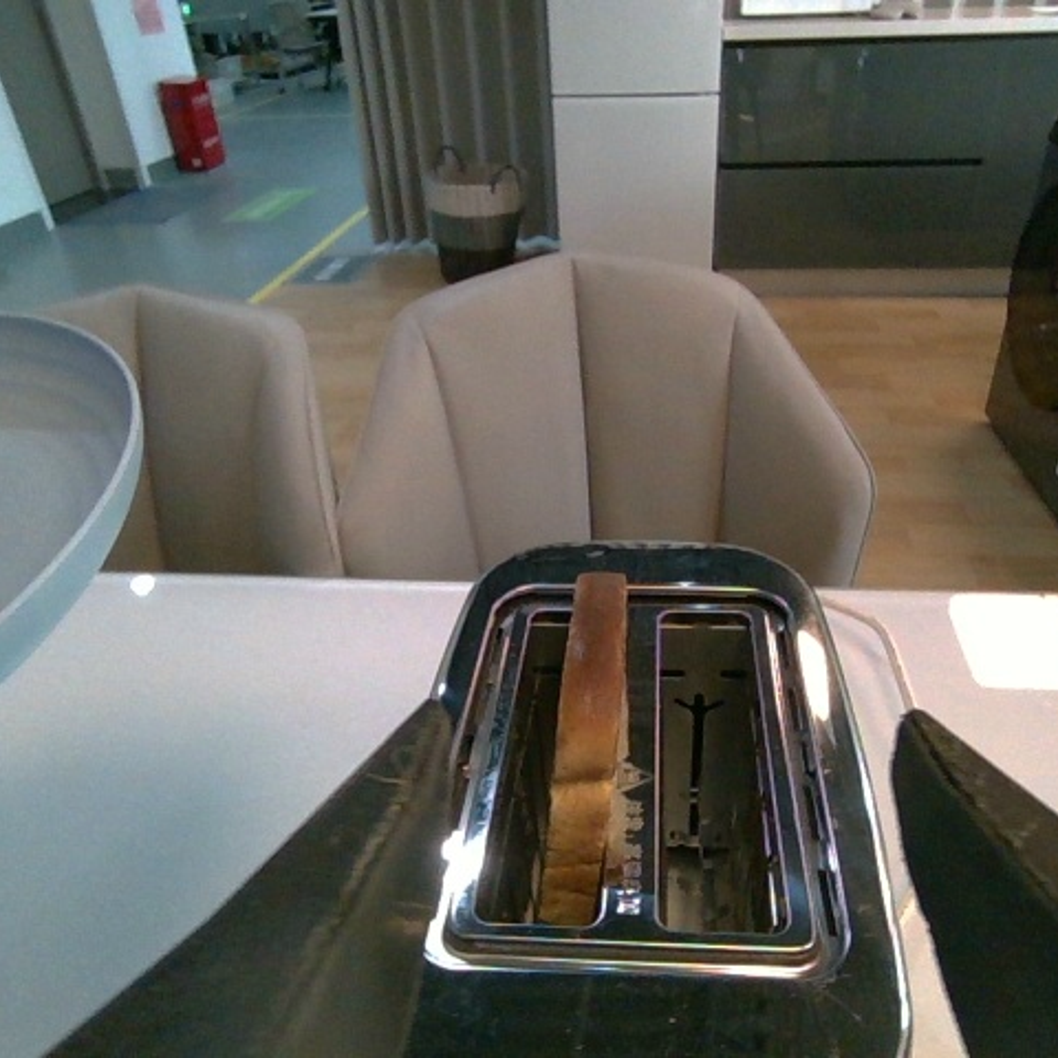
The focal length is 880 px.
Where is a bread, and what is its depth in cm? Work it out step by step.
Position in the image: (589, 739)
Edges: (556, 745), (617, 751)
Apparent size = √((617 − 556)² + (751 − 745)²) = 61 px
Real size ≈ 1.9 cm
Distance = focal length × real size ÷ apparent size = 880 × 1.9 ÷ 61 = 27.4 cm
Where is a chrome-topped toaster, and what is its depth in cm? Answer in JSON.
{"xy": [653, 937], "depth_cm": 24.1}
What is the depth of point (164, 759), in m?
0.560
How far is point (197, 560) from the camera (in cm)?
86.4
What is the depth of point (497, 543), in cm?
87.7
